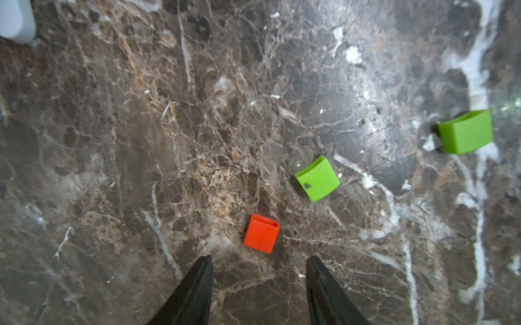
vertical distance from gripper axis to the green cap near (318,179) (end-effector frame)?
A. 3.7 cm up B. 3.7 cm down
-> A
Range to the red cap near (261,233)?
A. 10.6 cm B. 3.8 cm C. 6.4 cm D. 2.3 cm
-> A
How far to the side of the end effector does the green cap near (318,179) lie?
A. 3.2 cm to the left B. 3.2 cm to the right
-> B
What's the planar correction from the current tool axis to the red cap near (261,233)?
-> 0.2 cm to the right and 0.6 cm up
how much further forward from fingertips to the green cap near (318,179)
-> 2.1 cm
